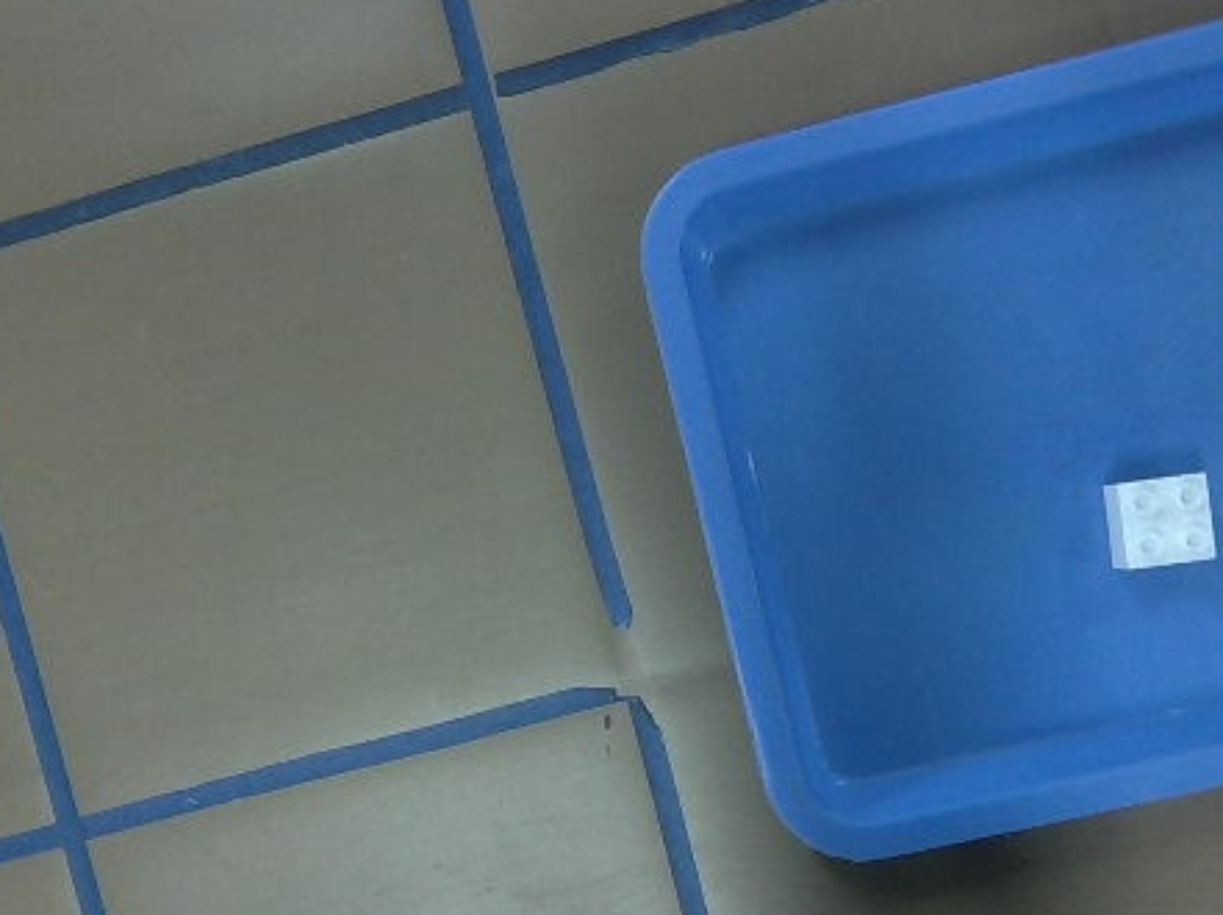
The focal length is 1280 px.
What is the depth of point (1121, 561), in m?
0.478
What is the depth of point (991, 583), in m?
0.497
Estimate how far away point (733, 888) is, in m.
0.509
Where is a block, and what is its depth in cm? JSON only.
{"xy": [1160, 517], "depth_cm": 47.0}
